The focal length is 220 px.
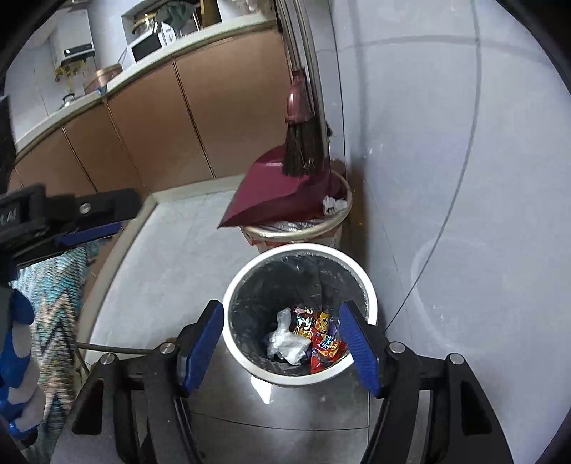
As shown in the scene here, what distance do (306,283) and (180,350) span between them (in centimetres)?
38.8

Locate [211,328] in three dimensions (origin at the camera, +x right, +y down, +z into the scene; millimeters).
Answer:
(-33, 38, 94)

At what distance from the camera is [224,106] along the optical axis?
29.22 inches

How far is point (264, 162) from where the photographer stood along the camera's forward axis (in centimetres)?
58.5

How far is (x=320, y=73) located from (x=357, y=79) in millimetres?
237

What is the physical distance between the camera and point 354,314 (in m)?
0.099

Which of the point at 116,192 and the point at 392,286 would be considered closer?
the point at 116,192

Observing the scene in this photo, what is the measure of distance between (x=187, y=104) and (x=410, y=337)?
1043 millimetres

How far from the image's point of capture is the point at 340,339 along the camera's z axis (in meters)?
0.374

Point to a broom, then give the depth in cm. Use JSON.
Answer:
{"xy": [302, 143], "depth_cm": 31.0}

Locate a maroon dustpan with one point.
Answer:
(278, 193)

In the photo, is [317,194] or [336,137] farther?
[336,137]

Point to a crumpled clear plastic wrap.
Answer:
(286, 341)

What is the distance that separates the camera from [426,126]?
0.499 feet

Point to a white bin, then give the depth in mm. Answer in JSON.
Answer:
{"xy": [299, 311], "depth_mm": 455}

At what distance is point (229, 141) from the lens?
2.853 ft

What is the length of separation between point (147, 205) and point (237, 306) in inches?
41.60

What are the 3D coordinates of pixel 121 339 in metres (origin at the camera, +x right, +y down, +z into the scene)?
(-0.601, 0.339, 0.605)

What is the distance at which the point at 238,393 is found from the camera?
1.550 feet

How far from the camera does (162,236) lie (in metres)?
0.947
